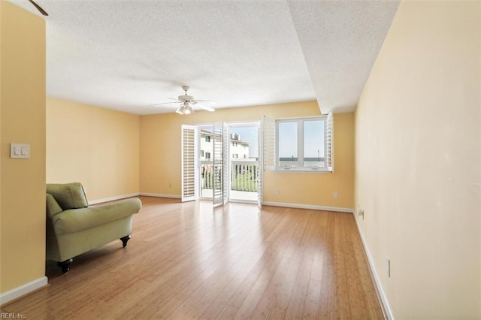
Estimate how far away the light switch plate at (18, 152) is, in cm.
190.5
